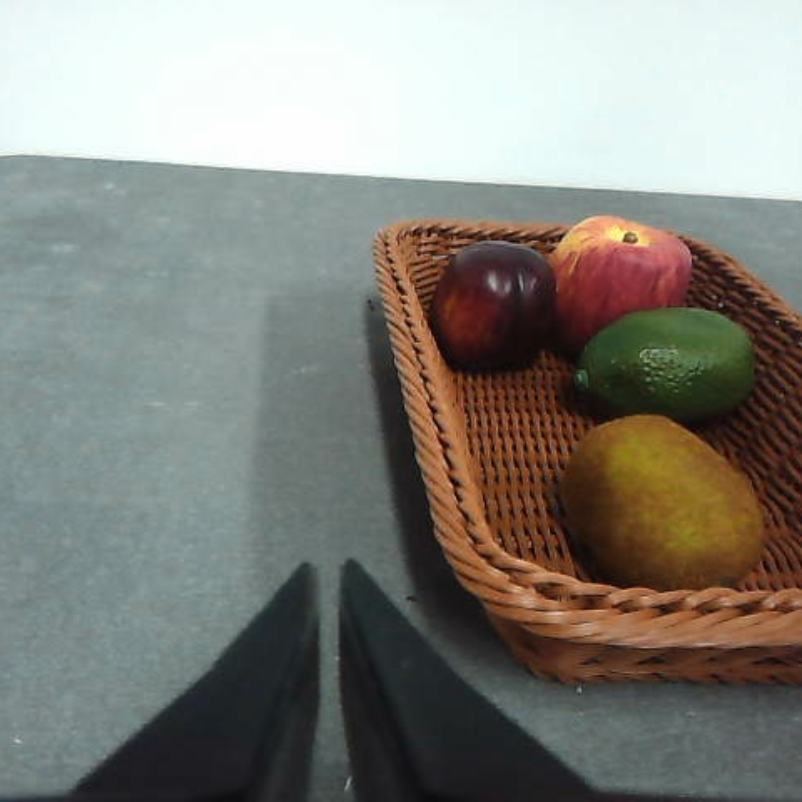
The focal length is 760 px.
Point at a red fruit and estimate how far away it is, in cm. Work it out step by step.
Pixel: (622, 276)
Opposite edges: (557, 295), (683, 241)
Apparent size = √((683 - 557)² + (295 - 241)²) = 137 px
Physical size ≈ 6.6 cm
Distance = focal length · physical size / apparent size = 760 · 6.6 / 137 = 36.6 cm
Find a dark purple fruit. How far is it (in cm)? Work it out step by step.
Pixel: (493, 301)
Opposite edges: (492, 241), (492, 370)
Apparent size = 370 - 241 = 129 px
Physical size ≈ 6.5 cm
Distance = focal length · physical size / apparent size = 760 · 6.5 / 129 = 38.3 cm
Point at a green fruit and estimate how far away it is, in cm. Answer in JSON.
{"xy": [669, 358], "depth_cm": 32.8}
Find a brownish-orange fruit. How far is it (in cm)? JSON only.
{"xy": [660, 503], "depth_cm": 24.8}
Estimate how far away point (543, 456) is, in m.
0.336
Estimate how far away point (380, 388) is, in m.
0.394
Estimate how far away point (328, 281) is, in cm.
50.4
